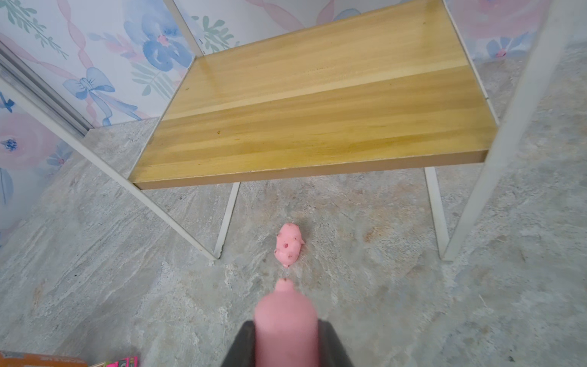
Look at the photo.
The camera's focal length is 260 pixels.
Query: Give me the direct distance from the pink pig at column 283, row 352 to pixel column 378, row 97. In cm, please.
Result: 17.8
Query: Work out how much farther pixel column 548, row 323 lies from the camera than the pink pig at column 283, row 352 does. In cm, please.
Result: 14.4
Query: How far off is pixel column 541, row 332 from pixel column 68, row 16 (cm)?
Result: 82.0
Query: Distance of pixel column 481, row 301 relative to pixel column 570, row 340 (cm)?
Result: 6.1
